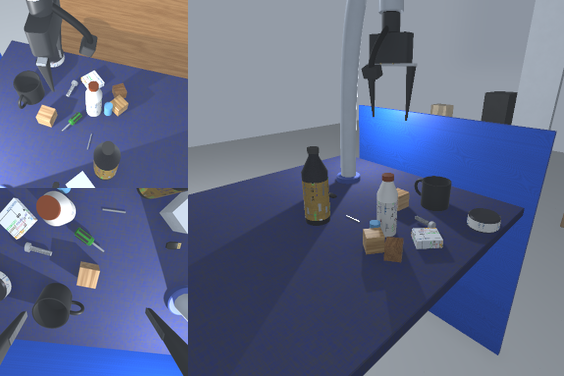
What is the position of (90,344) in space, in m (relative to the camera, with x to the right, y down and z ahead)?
(-0.011, 0.208, 0.507)

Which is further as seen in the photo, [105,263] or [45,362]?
[45,362]

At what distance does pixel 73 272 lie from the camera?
399 mm

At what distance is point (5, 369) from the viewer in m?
0.50

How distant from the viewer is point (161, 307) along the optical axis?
45.7 cm

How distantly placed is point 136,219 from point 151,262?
0.12m

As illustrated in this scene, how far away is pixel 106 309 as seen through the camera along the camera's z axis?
0.45 meters

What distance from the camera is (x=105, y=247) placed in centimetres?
37.4

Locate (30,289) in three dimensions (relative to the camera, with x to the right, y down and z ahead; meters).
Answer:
(-0.178, 0.021, 0.414)

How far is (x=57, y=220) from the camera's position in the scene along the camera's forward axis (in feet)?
0.73

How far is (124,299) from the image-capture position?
0.44 metres

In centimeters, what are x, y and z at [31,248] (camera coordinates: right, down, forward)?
(-14.9, -8.0, 35.1)

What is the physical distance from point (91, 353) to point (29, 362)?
23.5 cm

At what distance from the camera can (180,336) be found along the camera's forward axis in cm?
50.8

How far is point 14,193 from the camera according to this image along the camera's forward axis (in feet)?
1.04

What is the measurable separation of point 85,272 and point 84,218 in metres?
0.13

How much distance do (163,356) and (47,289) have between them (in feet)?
1.94

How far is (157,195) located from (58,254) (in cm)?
24.9

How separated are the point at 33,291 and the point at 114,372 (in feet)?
1.37
